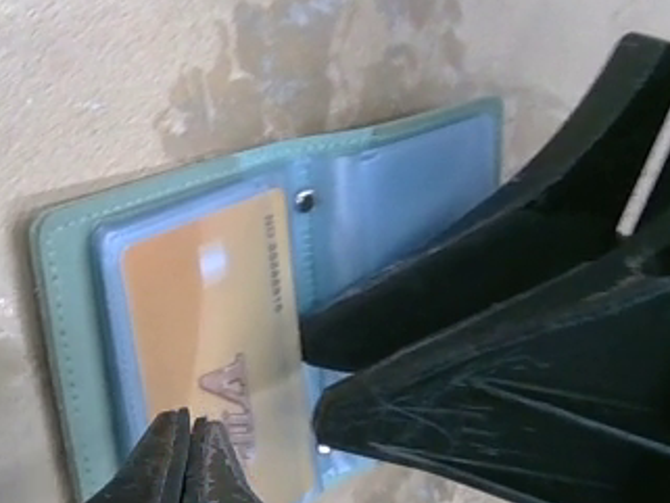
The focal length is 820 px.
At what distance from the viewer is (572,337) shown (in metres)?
0.178

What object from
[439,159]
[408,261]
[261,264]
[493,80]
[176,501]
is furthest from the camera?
[493,80]

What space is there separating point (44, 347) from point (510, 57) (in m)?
0.198

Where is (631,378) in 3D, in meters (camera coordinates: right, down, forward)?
(0.064, 0.028, 0.184)

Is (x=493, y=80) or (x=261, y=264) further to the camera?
(x=493, y=80)

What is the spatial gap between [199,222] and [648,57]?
0.120 m

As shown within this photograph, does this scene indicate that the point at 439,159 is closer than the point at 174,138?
No

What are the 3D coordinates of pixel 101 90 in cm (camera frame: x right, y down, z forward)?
(-4.8, -3.3, 16.3)

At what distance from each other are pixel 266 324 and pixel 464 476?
0.058 metres

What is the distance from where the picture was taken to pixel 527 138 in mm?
312

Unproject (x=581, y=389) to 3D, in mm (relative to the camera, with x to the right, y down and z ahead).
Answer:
(53, 30, 184)

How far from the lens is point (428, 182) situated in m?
0.239

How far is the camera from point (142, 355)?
0.170 meters

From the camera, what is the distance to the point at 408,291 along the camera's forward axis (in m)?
0.216

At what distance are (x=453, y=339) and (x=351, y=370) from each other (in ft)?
0.160

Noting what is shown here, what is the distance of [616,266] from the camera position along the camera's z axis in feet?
0.566

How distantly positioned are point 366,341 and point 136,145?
0.271 feet

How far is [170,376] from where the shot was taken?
177mm

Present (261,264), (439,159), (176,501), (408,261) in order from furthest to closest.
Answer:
1. (439,159)
2. (408,261)
3. (261,264)
4. (176,501)

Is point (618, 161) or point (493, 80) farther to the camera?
point (493, 80)

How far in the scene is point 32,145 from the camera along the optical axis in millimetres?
152

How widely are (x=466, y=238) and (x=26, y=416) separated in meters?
0.117

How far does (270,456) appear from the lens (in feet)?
0.679
